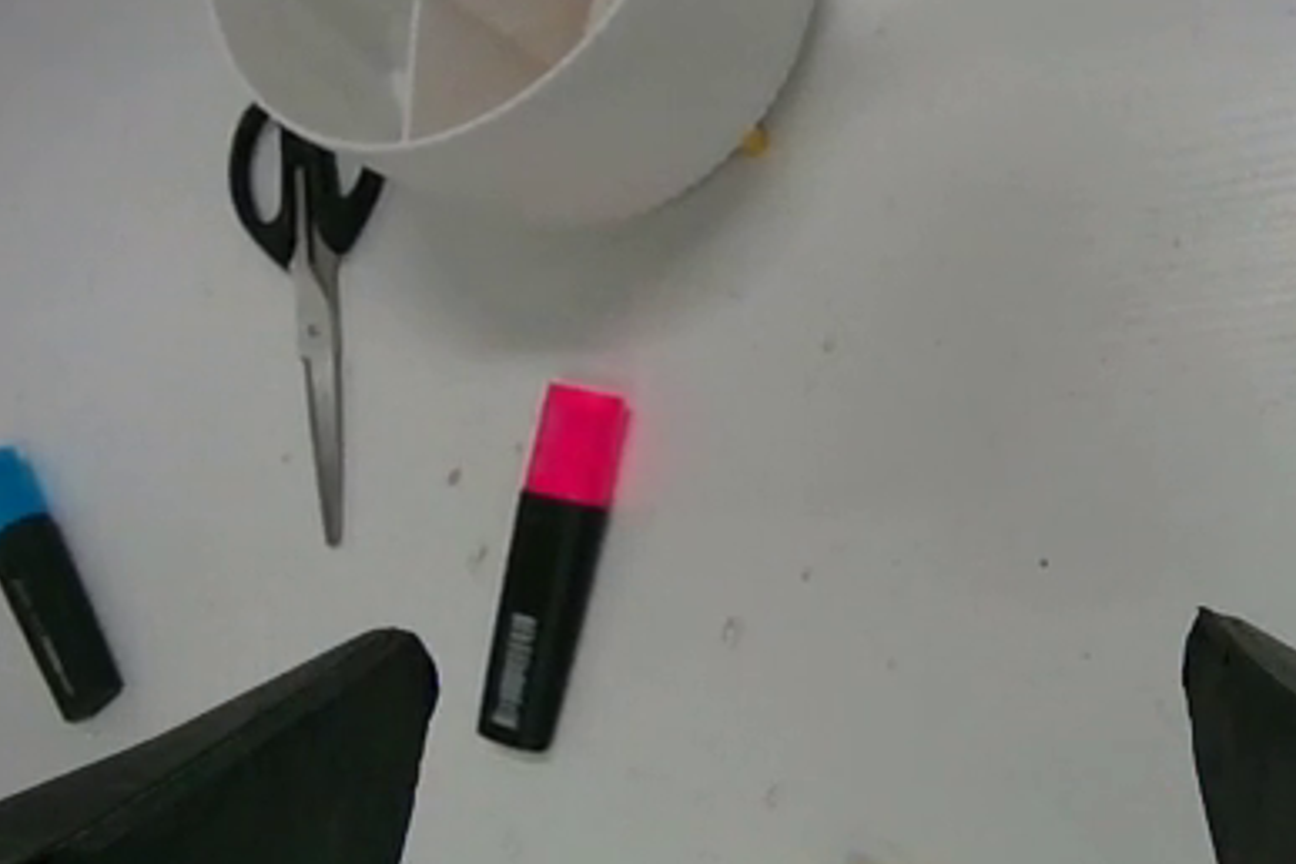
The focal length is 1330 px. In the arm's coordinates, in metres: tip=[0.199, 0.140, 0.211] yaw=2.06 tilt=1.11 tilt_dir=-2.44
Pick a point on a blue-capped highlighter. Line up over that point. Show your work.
Blue-capped highlighter: at (8, 504)
Going straight down, the gripper lands at: (1142, 695)
Error right in the picture ≈ -0.390 m
Error up in the picture ≈ 0.075 m
Picture right, in the arm's axes = (cos(yaw), sin(yaw)) = (cos(2.06), sin(2.06)) = (-0.470, 0.883)
Picture up, in the arm's axes = (-sin(yaw), cos(yaw)) = (-0.883, -0.470)
Move = error right · picture right + error up · picture up = -0.390 · (-0.470, 0.883) + 0.075 · (-0.883, -0.470) = (0.117, -0.380) m
Goal = tip + move = (0.199, 0.140) + (0.117, -0.380) = (0.316, -0.240) m
Length of the move = √(0.117² + (-0.380)²) = 0.398 m
Lined up to begin with (within 0.02 m)? 0.398 ≥ 0.02, so no
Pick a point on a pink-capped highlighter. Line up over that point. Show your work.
Pink-capped highlighter: at (564, 504)
Going straight down, the gripper lands at: (1142, 695)
Error right in the picture ≈ -0.156 m
Error up in the picture ≈ 0.057 m
Picture right, in the arm's axes = (cos(yaw), sin(yaw)) = (cos(2.06), sin(2.06)) = (-0.470, 0.883)
Picture up, in the arm's axes = (-sin(yaw), cos(yaw)) = (-0.883, -0.470)
Move = error right · picture right + error up · picture up = -0.156 · (-0.470, 0.883) + 0.057 · (-0.883, -0.470) = (0.023, -0.165) m
Goal = tip + move = (0.199, 0.140) + (0.023, -0.165) = (0.222, -0.025) m
Length of the move = √(0.023² + (-0.165)²) = 0.167 m
Lined up to begin with (within 0.02 m)? 0.167 ≥ 0.02, so no
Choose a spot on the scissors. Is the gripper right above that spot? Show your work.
Scissors: at (319, 219)
Going straight down, the gripper lands at: (1142, 695)
Error right in the picture ≈ -0.257 m
Error up in the picture ≈ 0.160 m
Picture right, in the arm's axes = (cos(yaw), sin(yaw)) = (cos(2.06), sin(2.06)) = (-0.470, 0.883)
Picture up, in the arm's axes = (-sin(yaw), cos(yaw)) = (-0.883, -0.470)
Move = error right · picture right + error up · picture up = -0.257 · (-0.470, 0.883) + 0.160 · (-0.883, -0.470) = (-0.020, -0.302) m
Goal = tip + move = (0.199, 0.140) + (-0.020, -0.302) = (0.179, -0.162) m
Length of the move = √((-0.020)² + (-0.302)²) = 0.303 m
Lined up (within 0.02 m)? 0.303 ≥ 0.02, so no
